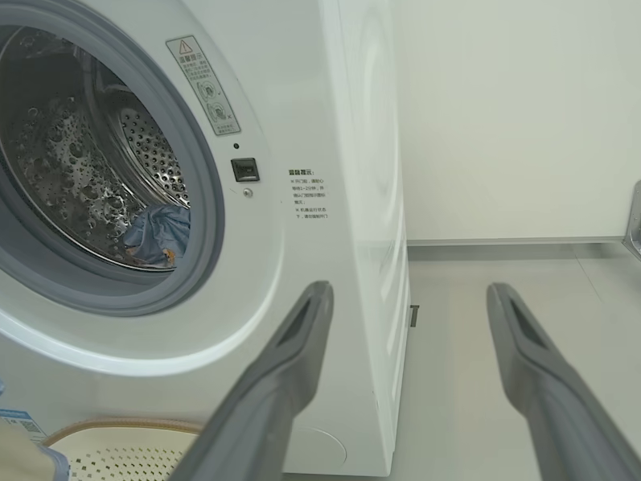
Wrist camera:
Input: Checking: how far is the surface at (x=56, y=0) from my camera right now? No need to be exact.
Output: 35 cm
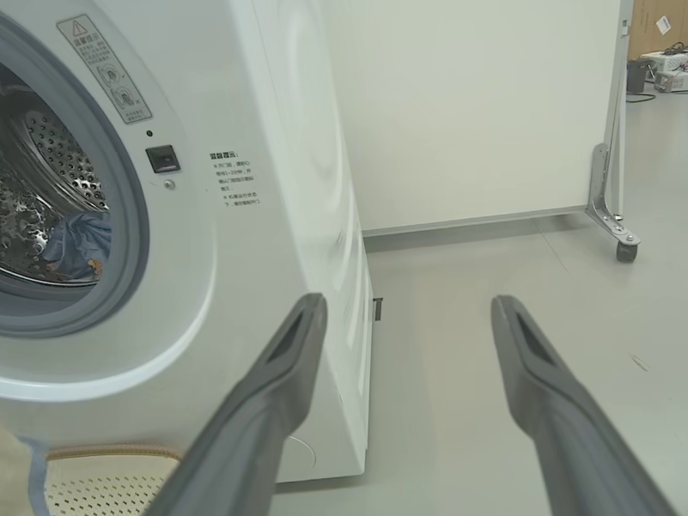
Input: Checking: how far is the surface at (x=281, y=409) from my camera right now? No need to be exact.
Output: 8 cm
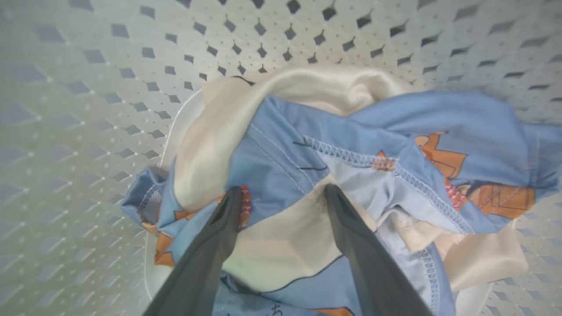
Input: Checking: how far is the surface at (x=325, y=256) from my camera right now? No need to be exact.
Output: 10 cm
